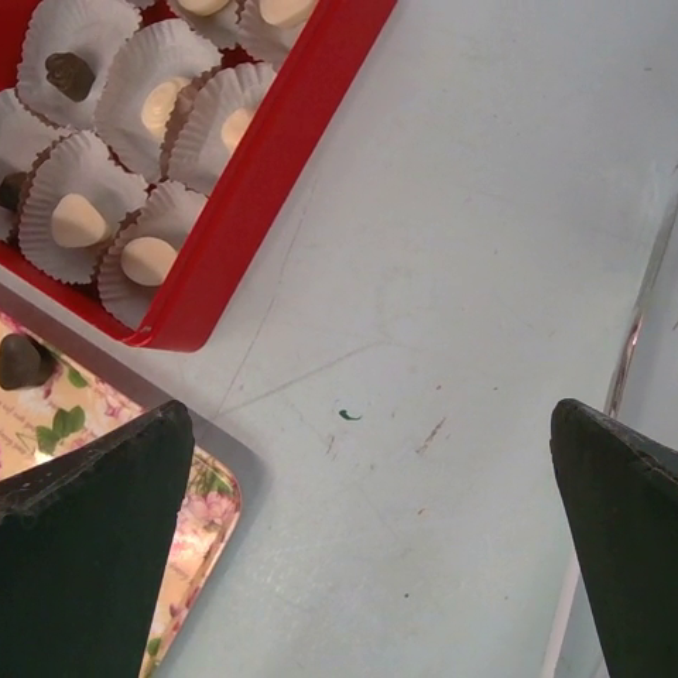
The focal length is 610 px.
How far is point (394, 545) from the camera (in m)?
0.319
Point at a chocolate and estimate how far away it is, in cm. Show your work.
Location: (27, 363)
Opposite edges: (26, 335), (26, 387)
Size in the image = 387 - 335 = 52 px
True size: about 3.1 cm
Depth = focal length * true size / size in the image = 610 * 3.1 / 52 = 36.4 cm
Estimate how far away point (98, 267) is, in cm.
34.8
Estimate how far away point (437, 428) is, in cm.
31.9
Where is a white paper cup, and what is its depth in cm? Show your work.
Location: (76, 170)
Opposite edges: (34, 264), (109, 157)
Size in the image = sqrt((109 - 34)^2 + (264 - 157)^2) = 131 px
True size: about 7.8 cm
Depth = focal length * true size / size in the image = 610 * 7.8 / 131 = 36.3 cm
